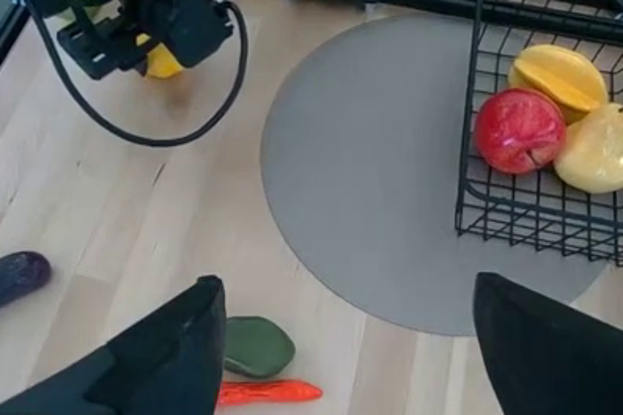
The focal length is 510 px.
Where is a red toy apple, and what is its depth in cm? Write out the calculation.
Location: (519, 131)
Endpoints: (488, 162), (550, 100)
Span in the image = √((550 − 488)² + (162 − 100)²) = 88 px
Actual span ≈ 8.0 cm
Depth = focal length × actual span ÷ span in the image = 510 × 8.0 ÷ 88 = 46.4 cm
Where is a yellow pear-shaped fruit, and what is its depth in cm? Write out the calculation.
Location: (597, 164)
Endpoints: (582, 120), (616, 188)
Span in the image = √((616 − 582)² + (188 − 120)²) = 76 px
Actual span ≈ 7.4 cm
Depth = focal length × actual span ÷ span in the image = 510 × 7.4 ÷ 76 = 49.7 cm
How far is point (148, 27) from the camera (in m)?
0.432
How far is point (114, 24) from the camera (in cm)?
43.8
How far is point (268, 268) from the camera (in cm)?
48.4
